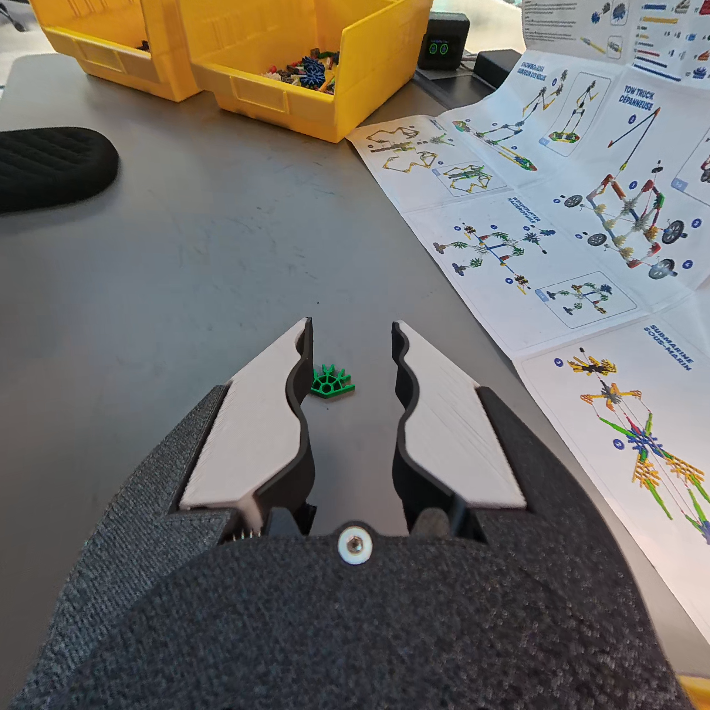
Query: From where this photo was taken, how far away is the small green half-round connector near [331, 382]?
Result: 20.7 cm.
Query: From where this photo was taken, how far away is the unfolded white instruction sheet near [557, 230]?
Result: 30.0 cm.
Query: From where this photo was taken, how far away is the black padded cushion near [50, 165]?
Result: 29.4 cm.
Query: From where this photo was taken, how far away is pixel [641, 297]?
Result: 25.6 cm.
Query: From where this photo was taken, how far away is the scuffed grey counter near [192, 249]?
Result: 26.8 cm.
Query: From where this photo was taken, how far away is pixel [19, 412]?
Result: 18.8 cm.
